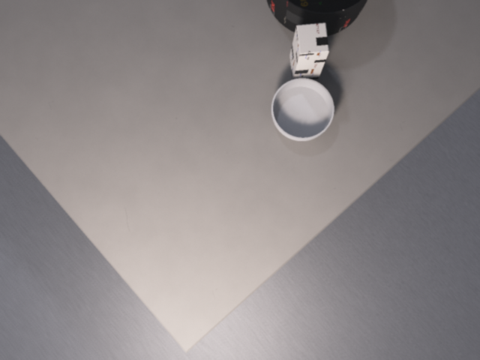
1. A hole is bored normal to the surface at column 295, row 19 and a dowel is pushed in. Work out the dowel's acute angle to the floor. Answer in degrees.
around 1°
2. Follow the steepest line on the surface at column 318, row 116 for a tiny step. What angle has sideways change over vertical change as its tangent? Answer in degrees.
around 90°
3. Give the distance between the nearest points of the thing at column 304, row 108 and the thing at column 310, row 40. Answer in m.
around 0.005m
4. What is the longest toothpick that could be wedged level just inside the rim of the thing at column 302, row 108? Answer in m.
around 0.075m
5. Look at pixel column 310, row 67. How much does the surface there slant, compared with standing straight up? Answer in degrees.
around 0°
